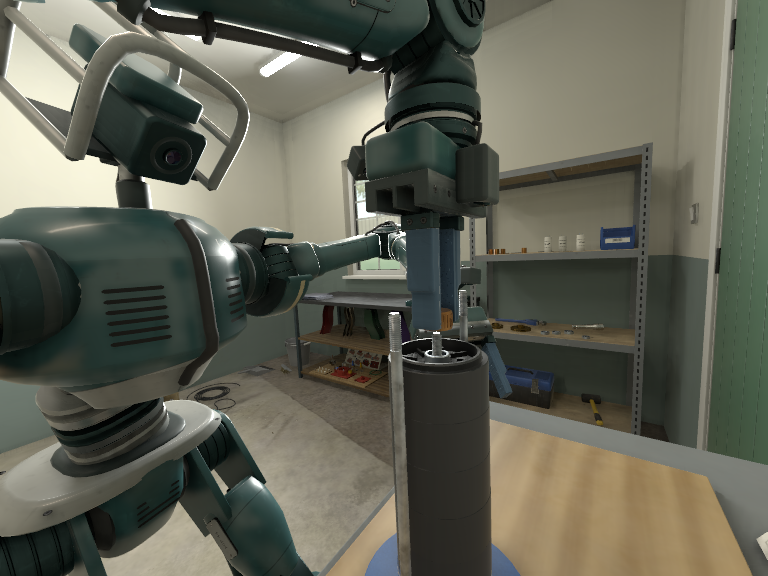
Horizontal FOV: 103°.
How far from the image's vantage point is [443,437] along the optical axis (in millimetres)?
215

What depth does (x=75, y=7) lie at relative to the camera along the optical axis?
1851 millimetres

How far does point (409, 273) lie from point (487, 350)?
274 mm

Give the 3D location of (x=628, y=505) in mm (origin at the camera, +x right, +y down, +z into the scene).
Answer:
(294, 262, 369)

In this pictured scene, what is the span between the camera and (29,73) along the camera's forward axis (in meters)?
1.991

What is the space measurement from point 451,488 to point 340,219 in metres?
3.156

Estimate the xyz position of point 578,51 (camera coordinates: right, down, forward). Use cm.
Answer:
(121.9, -148.2, 192.1)

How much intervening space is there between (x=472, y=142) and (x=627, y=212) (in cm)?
221.6

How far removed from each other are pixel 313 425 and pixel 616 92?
283.0 centimetres

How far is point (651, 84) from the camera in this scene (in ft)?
5.738

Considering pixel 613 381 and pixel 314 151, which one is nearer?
pixel 613 381

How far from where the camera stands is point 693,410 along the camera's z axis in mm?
1320

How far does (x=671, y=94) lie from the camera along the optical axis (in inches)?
67.22

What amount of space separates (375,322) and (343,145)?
5.958 ft

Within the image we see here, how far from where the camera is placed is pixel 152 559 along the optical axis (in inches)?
46.65

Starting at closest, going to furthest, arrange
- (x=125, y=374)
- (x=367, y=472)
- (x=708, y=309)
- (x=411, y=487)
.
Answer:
(x=411, y=487)
(x=125, y=374)
(x=708, y=309)
(x=367, y=472)

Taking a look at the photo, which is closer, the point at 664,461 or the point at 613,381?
the point at 664,461

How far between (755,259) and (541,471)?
94.4cm

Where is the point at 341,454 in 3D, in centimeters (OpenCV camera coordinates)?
(-24.4, 95.7, 176.2)

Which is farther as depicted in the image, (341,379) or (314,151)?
(314,151)

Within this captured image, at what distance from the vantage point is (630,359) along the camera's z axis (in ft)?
6.303

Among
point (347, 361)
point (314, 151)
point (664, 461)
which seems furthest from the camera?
point (314, 151)

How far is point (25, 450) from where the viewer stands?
1951 millimetres
